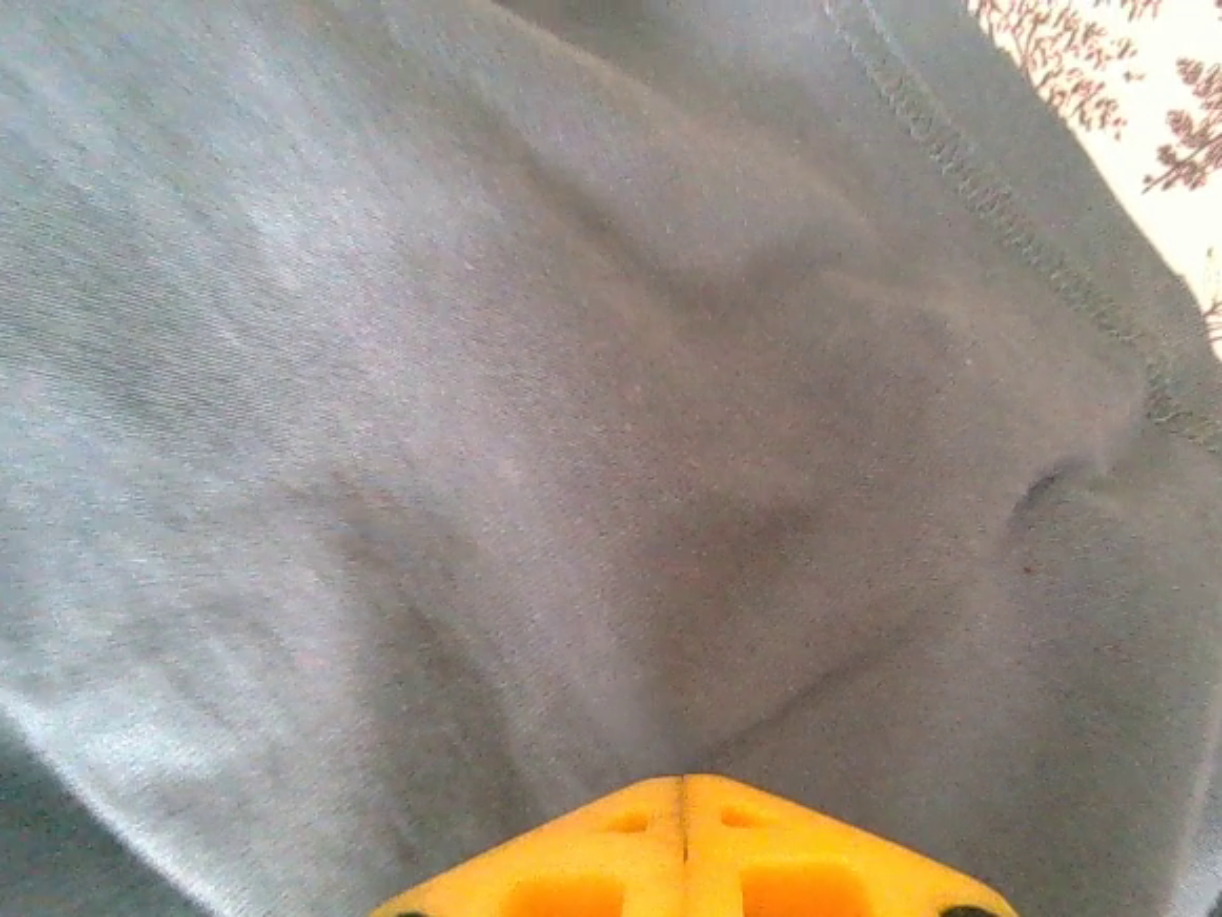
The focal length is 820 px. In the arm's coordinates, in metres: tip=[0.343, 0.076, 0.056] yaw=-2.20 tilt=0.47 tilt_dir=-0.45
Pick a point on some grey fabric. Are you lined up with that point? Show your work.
Grey fabric: at (547, 404)
Where the gripper would land: (693, 771)
Error right in the picture ≈ -0.019 m
Error up in the picture ≈ 0.050 m
Picture right, in the arm's axes = (cos(yaw), sin(yaw)) = (cos(-2.20), sin(-2.20)) = (-0.589, -0.808)
Picture up, in the arm's axes = (-sin(yaw), cos(yaw)) = (0.808, -0.589)
Move = error right × picture right + error up × picture up = -0.019 × (-0.589, -0.808) + 0.050 × (0.808, -0.589) = (0.052, -0.014) m
New position = tip + move = (0.343, 0.076) + (0.052, -0.014) = (0.395, 0.062) m
Distance to move = √(0.052² + (-0.014)²) = 0.054 m
Lined up (within 0.02 m)? 0.054 ≥ 0.02, so no
